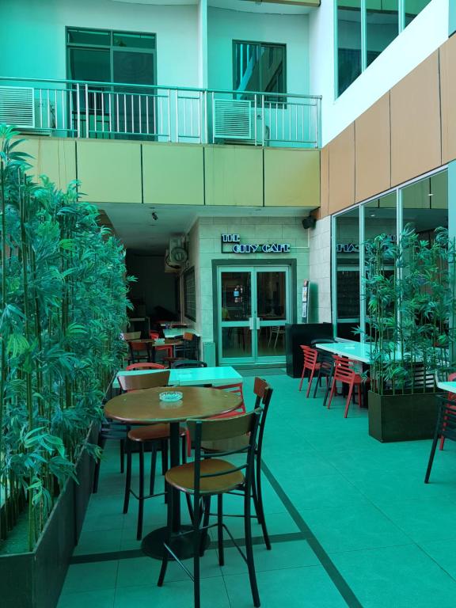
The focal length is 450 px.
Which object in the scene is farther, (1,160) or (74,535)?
(74,535)

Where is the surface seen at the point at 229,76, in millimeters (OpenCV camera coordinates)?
(43, -4944, 9836)

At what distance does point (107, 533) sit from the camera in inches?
118

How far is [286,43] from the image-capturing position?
9.74m

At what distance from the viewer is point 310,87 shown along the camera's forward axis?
31.7 feet

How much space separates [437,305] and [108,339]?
12.2 ft

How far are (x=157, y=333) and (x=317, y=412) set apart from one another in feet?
16.6

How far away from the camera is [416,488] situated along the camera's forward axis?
11.6 feet

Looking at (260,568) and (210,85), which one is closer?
(260,568)

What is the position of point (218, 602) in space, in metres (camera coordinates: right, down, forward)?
(-0.05, 1.50, 2.28)

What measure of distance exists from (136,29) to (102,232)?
7.48 meters

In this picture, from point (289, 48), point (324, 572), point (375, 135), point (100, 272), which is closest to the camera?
point (324, 572)

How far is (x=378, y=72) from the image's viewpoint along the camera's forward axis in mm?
6633

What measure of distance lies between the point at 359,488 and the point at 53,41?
10181 millimetres

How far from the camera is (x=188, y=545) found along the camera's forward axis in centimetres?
277

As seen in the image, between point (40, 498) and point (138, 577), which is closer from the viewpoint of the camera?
point (40, 498)

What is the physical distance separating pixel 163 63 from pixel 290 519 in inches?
378

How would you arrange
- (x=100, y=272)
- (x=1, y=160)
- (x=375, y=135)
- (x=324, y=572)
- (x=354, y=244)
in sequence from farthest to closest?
(x=354, y=244) > (x=375, y=135) > (x=100, y=272) > (x=324, y=572) > (x=1, y=160)

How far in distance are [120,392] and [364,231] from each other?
4.54 meters

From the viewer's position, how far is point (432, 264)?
474 cm

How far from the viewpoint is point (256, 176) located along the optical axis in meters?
8.59

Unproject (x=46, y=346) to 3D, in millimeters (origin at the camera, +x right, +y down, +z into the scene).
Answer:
(-855, 199, 2131)

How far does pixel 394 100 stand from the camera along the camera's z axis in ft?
20.2
